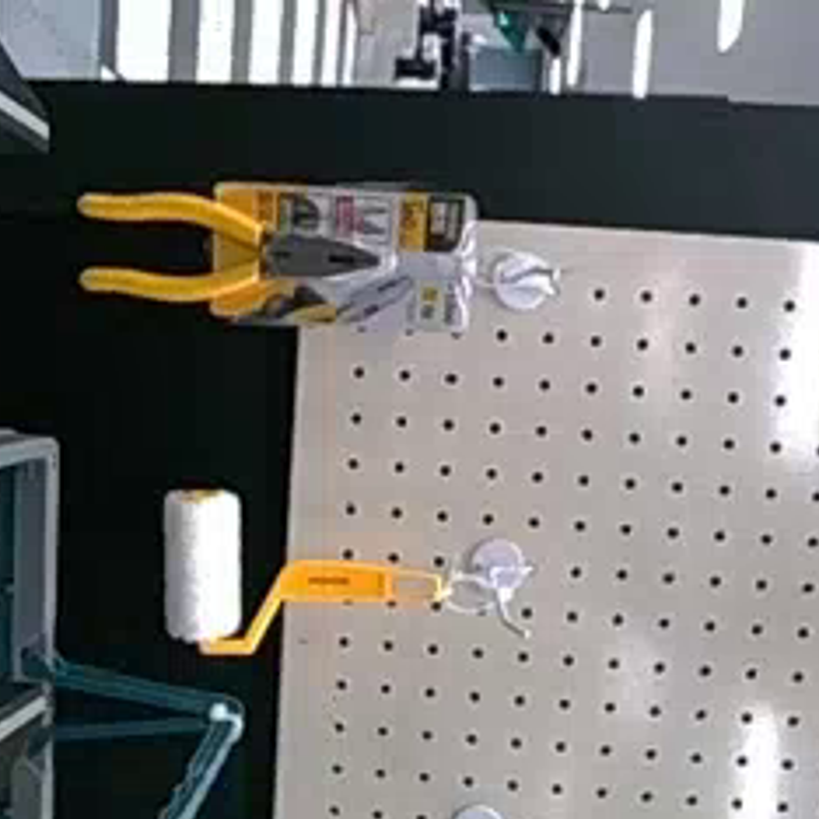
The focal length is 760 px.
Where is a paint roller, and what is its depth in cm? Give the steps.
Pixel: (201, 512)
Edges: (166, 572), (428, 572)
Span in the image = 428 - 166 = 262 px
Real span ≈ 14.7 cm
Depth = focal length * real span / span in the image = 760 * 14.7 / 262 = 42.6 cm
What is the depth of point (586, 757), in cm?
48.7
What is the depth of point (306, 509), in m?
0.488
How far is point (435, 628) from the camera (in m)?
0.485
